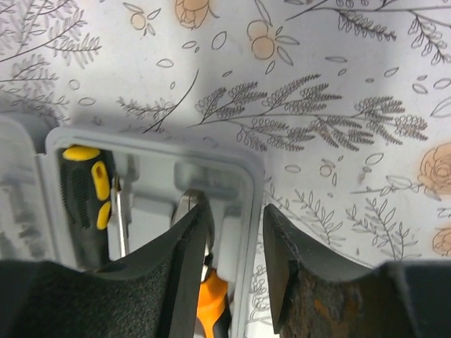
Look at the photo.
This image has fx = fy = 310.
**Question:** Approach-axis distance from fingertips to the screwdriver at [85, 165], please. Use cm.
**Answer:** 2.5

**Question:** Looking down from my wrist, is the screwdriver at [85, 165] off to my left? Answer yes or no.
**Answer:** Yes

